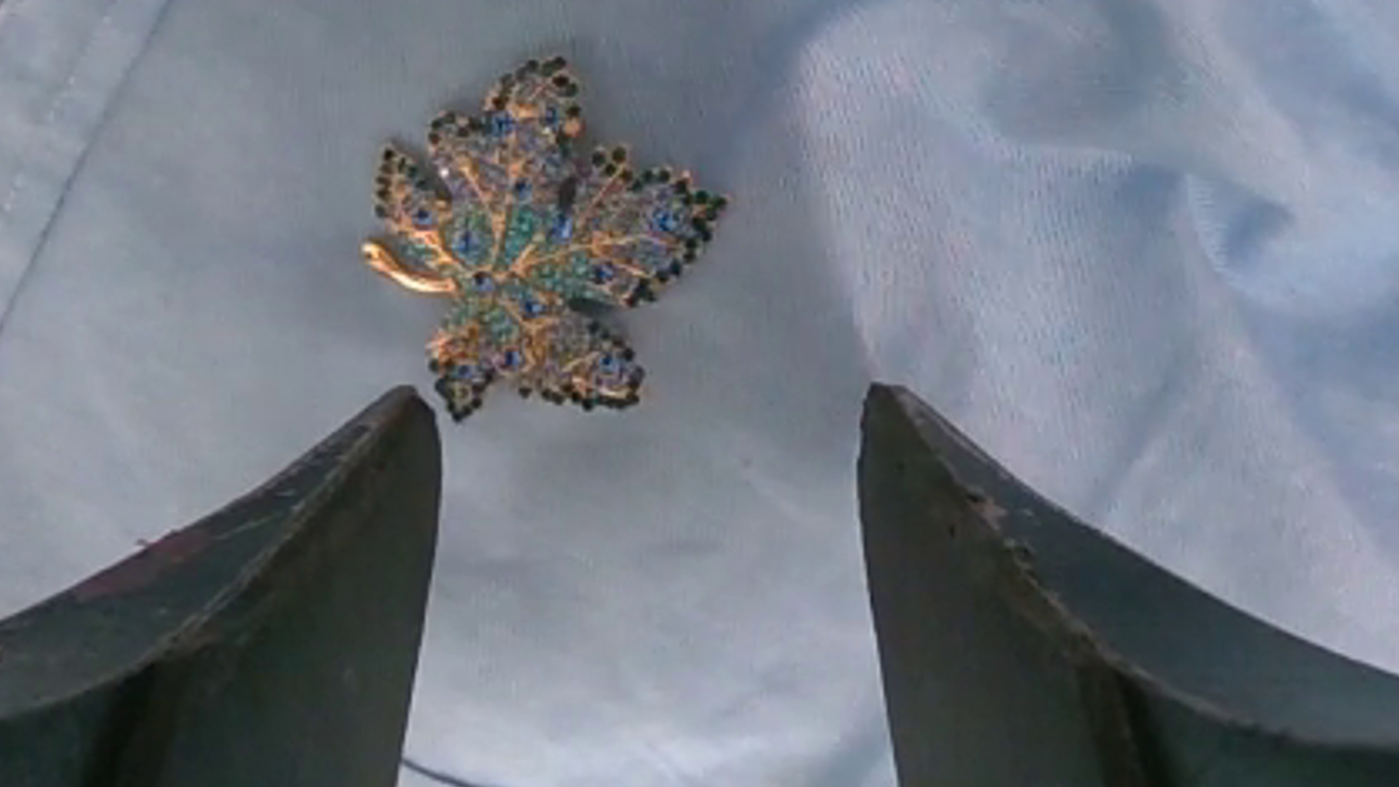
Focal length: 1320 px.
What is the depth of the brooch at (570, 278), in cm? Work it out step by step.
Real size ≈ 3.7 cm
Edges: (469, 112), (638, 390)
Apparent size = √((638 - 469)² + (390 - 112)²) = 325 px
Depth = focal length · real size / apparent size = 1320 · 3.7 / 325 = 15.0 cm
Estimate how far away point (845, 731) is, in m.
0.167
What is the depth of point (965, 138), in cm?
14.3
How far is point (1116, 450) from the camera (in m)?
0.149
